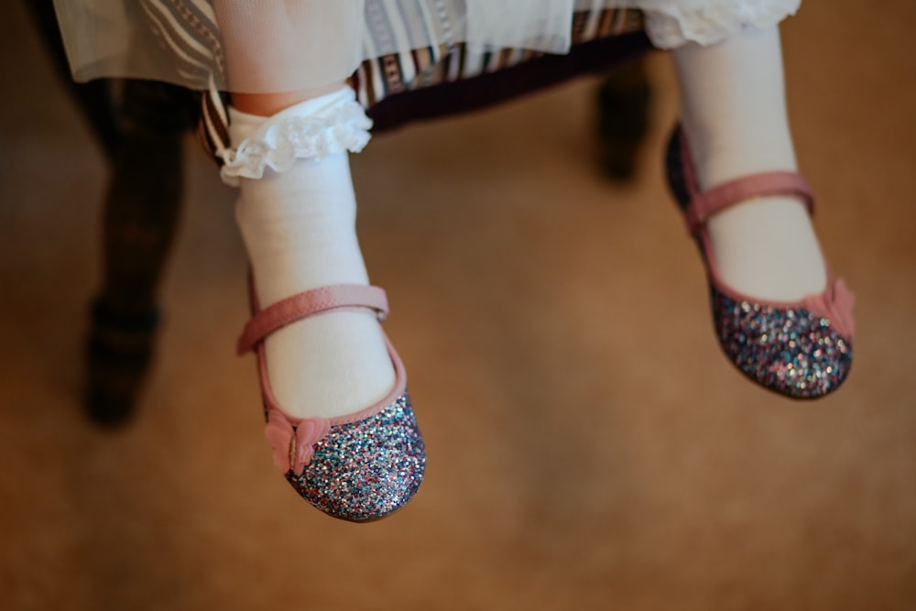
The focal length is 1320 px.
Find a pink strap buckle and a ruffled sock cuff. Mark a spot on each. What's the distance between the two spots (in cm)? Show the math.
Pink strap buckle: at (310, 308), depth ≈ 53.9 cm
Ruffled sock cuff: at (294, 136), depth ≈ 52.2 cm
Difference in the image plane ≈ 6.8 cm
Depth difference = 53.9 − 52.2 = 1.7 cm
Total distance = √(difference in the image plane² + depth difference²) = √(6.8² + 1.7²) = 7.0 cm
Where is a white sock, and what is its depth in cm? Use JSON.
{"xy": [304, 261], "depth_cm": 54.4}
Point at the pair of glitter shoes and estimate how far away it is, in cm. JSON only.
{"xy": [759, 323], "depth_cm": 56.9}
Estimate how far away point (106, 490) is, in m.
0.750
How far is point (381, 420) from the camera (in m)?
0.532
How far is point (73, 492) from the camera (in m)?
0.748
